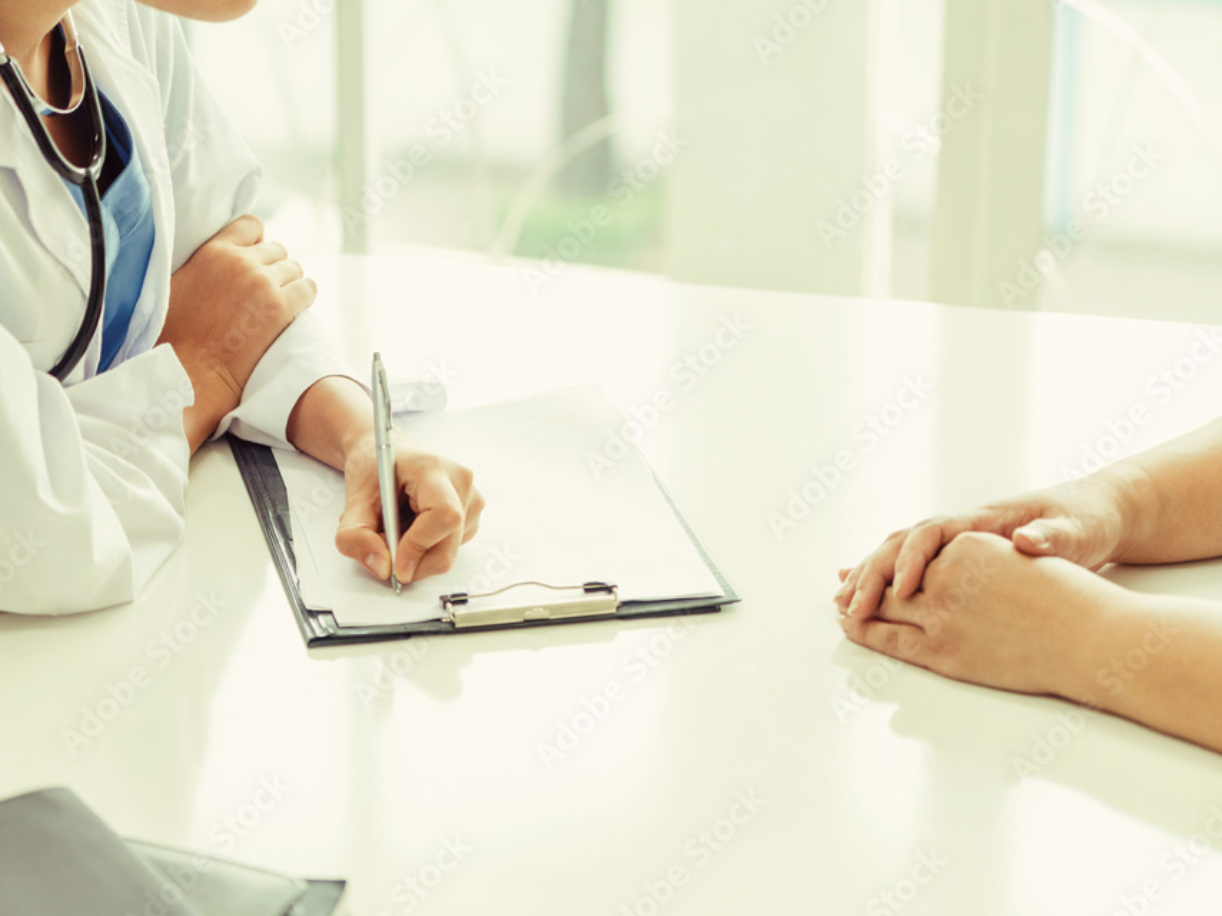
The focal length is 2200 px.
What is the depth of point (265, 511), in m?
1.266
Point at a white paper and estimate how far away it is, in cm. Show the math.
Pixel: (524, 515)
Edges: (296, 537), (661, 498)
Apparent span = √((661 − 296)² + (537 − 498)²) = 367 px
Real span ≈ 20.8 cm
Distance = focal length × real span / apparent span = 2200 × 20.8 / 367 = 124.7 cm
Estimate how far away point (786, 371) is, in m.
1.446
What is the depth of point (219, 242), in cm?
142.9
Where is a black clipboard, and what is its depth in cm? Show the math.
Pixel: (451, 624)
Edges: (271, 547), (734, 603)
Apparent span = √((734 − 271)² + (603 − 547)²) = 466 px
Real span ≈ 24.6 cm
Distance = focal length × real span / apparent span = 2200 × 24.6 / 466 = 116.1 cm
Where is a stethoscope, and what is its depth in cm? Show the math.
Pixel: (66, 169)
Edges: (66, 15), (77, 364)
Apparent span = √((77 − 66)² + (364 − 15)²) = 349 px
Real span ≈ 19.2 cm
Distance = focal length × real span / apparent span = 2200 × 19.2 / 349 = 121.0 cm
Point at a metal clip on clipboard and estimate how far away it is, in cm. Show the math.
Pixel: (531, 604)
Edges: (442, 610), (620, 597)
Apparent span = √((620 − 442)² + (610 − 597)²) = 178 px
Real span ≈ 9.3 cm
Distance = focal length × real span / apparent span = 2200 × 9.3 / 178 = 114.9 cm
